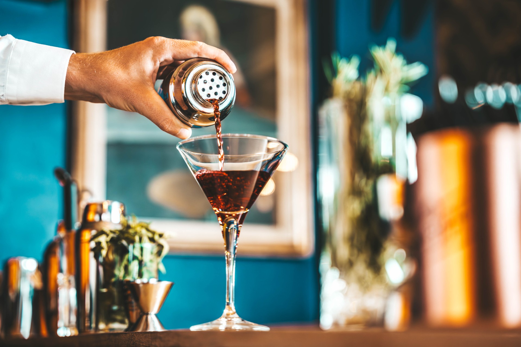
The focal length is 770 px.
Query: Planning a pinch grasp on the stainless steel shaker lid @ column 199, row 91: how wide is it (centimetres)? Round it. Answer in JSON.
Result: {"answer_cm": 7}
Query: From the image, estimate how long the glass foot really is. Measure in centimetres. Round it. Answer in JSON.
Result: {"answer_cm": 8}
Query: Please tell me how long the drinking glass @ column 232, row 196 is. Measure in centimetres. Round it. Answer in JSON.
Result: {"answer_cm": 21}
